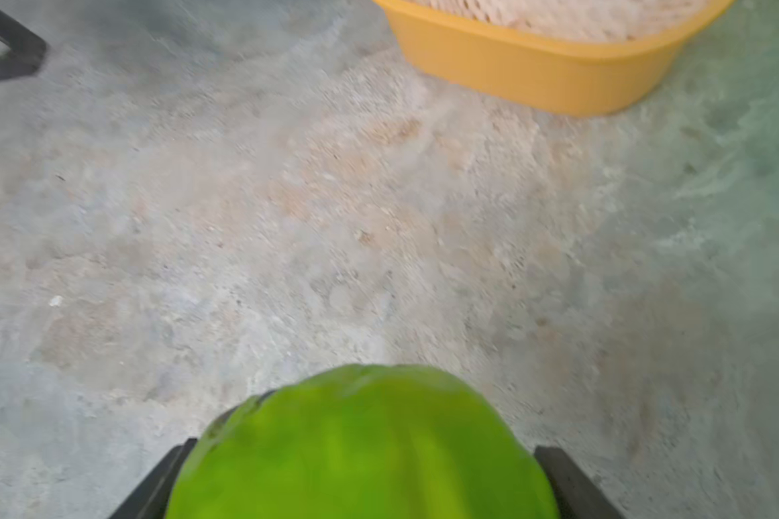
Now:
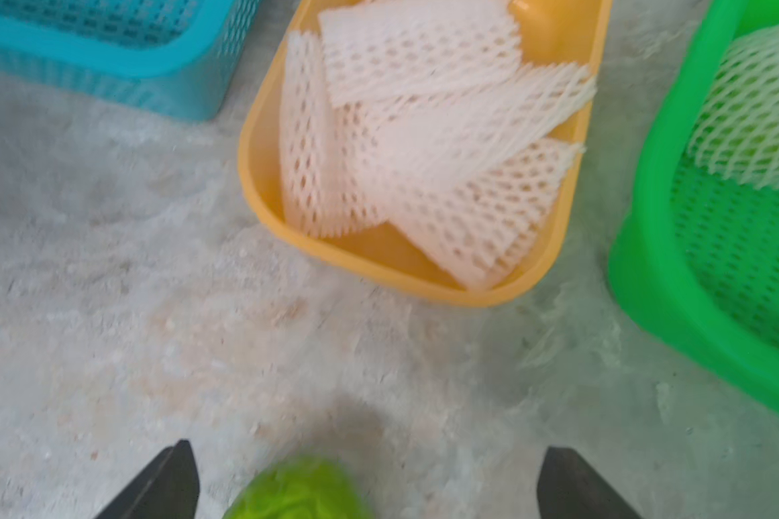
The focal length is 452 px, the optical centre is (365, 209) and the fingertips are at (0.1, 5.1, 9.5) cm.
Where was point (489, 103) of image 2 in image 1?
out of view
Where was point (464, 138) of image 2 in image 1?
out of view
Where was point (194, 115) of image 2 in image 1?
out of view
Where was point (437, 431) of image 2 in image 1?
[558, 255]
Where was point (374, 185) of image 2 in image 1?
out of view
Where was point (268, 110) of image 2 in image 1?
out of view
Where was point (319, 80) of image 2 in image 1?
out of view
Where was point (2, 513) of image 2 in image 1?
[151, 281]
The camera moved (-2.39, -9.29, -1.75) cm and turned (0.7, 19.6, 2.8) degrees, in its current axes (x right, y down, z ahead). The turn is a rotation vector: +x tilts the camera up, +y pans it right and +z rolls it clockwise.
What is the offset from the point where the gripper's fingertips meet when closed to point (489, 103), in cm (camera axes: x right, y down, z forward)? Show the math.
In image 1: out of view, so can't triangulate
Estimated depth: about 22.8 cm
Right of the camera: about 6.3 cm
Down from the camera: about -5.0 cm
Offset = (right, down, depth) - fingertips = (6.3, -5.0, 22.8) - (0.1, 5.1, 9.5) = (6.2, -10.1, 13.3) cm
Between the fingers? no
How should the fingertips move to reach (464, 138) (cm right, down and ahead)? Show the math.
In image 1: out of view, so can't triangulate
Estimated depth: about 22.7 cm
Right of the camera: about 5.0 cm
Down from the camera: about -3.3 cm
Offset = (right, down, depth) - fingertips = (5.0, -3.3, 22.7) - (0.1, 5.1, 9.5) = (4.9, -8.4, 13.2) cm
Between the fingers? no
